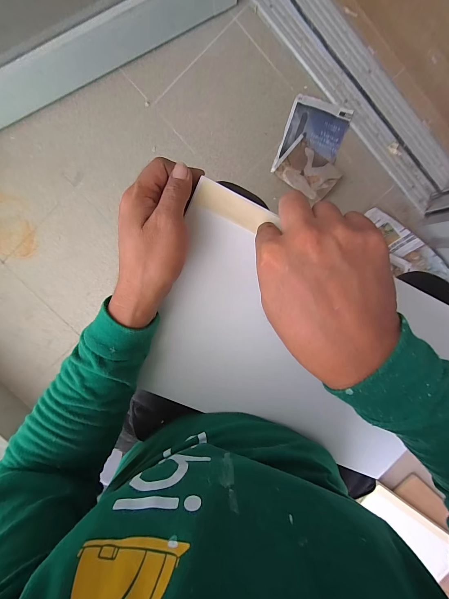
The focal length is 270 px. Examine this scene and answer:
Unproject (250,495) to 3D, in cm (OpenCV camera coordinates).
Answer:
(2.2, 16.7, 22.7)

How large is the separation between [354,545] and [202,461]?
0.134 m

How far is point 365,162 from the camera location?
74.3cm

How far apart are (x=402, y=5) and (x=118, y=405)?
1045 millimetres

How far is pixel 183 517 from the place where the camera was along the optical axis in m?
0.189

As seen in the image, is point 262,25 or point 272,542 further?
point 262,25

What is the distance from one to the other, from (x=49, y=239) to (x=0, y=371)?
15.99 inches

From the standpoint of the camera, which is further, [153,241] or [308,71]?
[308,71]

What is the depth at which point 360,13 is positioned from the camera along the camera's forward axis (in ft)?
2.110

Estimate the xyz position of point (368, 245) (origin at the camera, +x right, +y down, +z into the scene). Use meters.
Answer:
(0.089, -0.033, 0.164)

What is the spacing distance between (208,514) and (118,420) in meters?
0.149

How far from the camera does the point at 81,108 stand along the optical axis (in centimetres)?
70.5

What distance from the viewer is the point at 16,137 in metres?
0.710

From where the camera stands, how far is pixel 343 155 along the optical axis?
2.454ft

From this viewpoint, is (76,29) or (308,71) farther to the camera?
(308,71)

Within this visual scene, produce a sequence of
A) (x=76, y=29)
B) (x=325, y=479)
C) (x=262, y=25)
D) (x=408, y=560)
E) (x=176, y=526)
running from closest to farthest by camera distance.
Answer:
(x=176, y=526)
(x=408, y=560)
(x=325, y=479)
(x=76, y=29)
(x=262, y=25)

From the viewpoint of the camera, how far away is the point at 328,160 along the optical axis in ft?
2.381

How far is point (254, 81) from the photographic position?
2.297 feet

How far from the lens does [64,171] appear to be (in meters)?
0.730

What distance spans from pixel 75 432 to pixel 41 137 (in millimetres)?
798

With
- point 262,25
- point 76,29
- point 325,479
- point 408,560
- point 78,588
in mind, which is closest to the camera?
point 78,588

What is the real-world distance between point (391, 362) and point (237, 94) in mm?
795

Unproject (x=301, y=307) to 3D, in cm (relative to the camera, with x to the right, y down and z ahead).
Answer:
(4.9, 0.5, 17.1)
